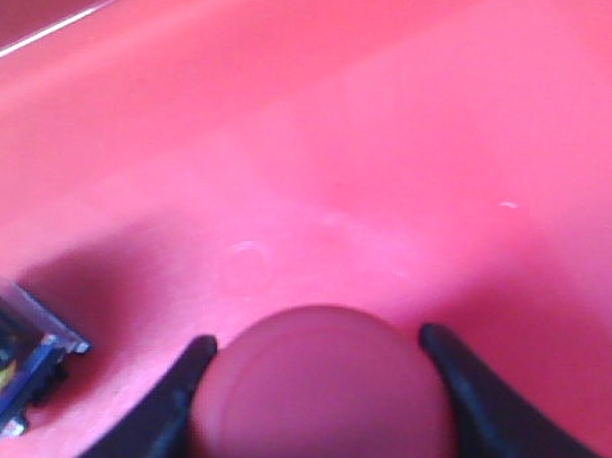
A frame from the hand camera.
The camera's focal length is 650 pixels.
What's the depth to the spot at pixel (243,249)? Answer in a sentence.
Seen from the camera, the spot at pixel (243,249) lies at a depth of 18.5 centimetres.
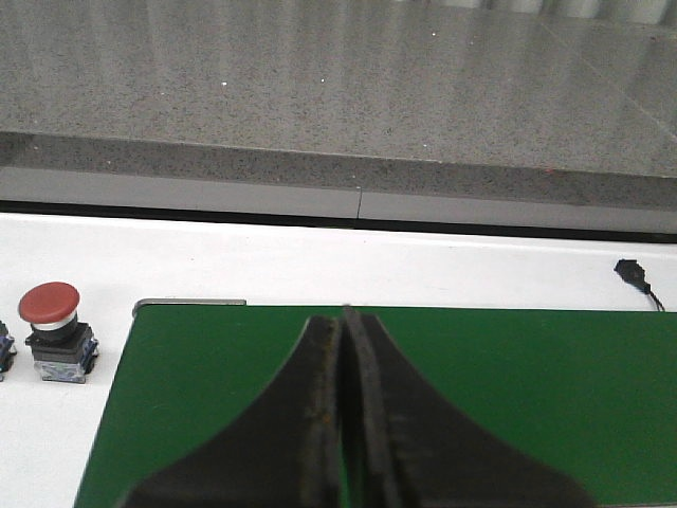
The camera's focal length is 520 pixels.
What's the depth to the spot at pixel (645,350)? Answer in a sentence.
Seen from the camera, the spot at pixel (645,350) lies at a depth of 38.1 centimetres.
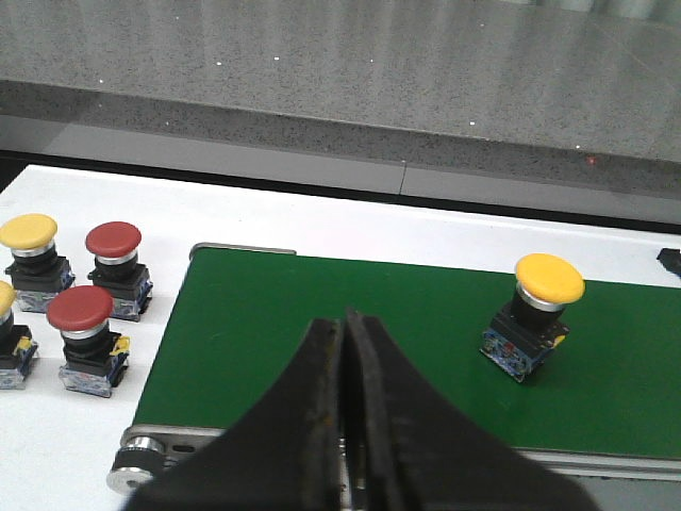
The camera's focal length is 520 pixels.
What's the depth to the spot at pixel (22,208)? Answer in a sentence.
Seen from the camera, the spot at pixel (22,208) lies at a depth of 51.9 centimetres.
